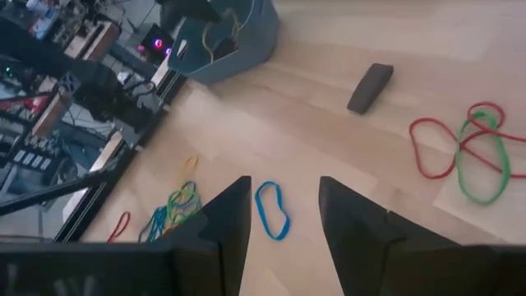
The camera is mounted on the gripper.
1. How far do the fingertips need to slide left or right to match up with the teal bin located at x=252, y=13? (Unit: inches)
left 1.0 in
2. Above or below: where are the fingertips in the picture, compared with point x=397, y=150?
below
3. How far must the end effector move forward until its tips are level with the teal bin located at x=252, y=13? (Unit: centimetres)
33.0 cm
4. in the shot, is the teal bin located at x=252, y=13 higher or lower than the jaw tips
higher
